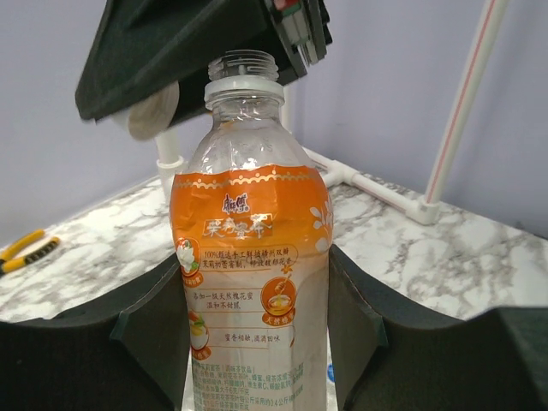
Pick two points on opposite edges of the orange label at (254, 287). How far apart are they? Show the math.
Actual size ≈ 4.9 cm
Edges: (185, 288), (326, 287)
Apparent size = sqrt((326 - 185)^2 + (288 - 287)^2) = 141 px
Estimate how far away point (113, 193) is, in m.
0.683
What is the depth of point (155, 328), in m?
0.091
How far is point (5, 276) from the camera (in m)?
0.498
